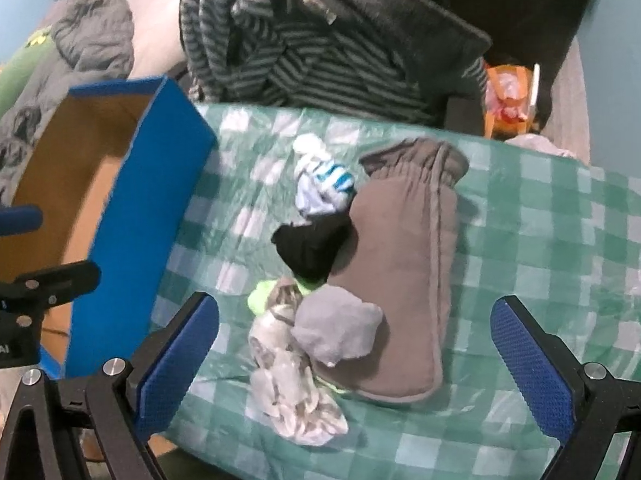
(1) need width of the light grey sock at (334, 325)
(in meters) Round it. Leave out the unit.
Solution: 0.06
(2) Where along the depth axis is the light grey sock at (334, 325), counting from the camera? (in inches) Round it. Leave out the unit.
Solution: 8
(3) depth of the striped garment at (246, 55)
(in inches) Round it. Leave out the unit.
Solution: 21
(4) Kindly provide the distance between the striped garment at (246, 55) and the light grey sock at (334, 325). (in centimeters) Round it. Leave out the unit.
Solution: 52
